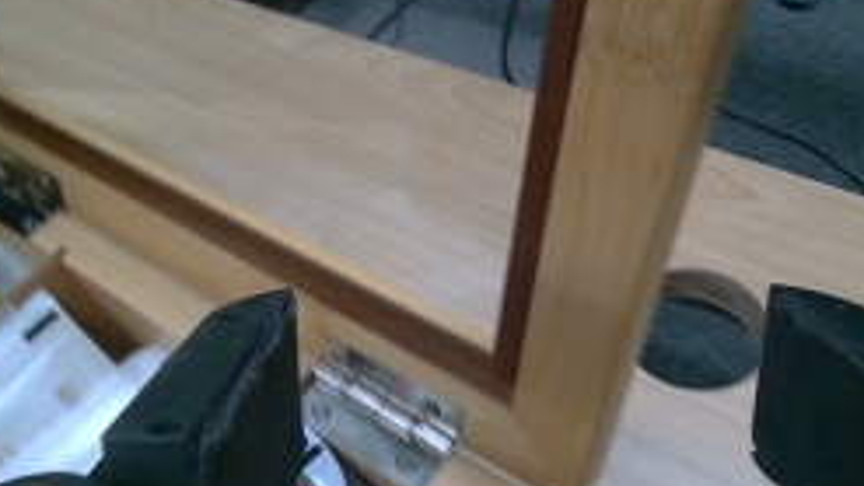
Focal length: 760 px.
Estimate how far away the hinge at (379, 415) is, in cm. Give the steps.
Actual size ≈ 1.9 cm
Opposite edges: (359, 455), (400, 377)
Size in pixels = √((400 - 359)² + (455 - 377)²) = 88 px
Distance = focal length × actual size / size in pixels = 760 × 1.9 / 88 = 16.4 cm
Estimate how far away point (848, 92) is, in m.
1.279
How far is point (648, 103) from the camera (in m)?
0.104
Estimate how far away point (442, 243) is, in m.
0.291
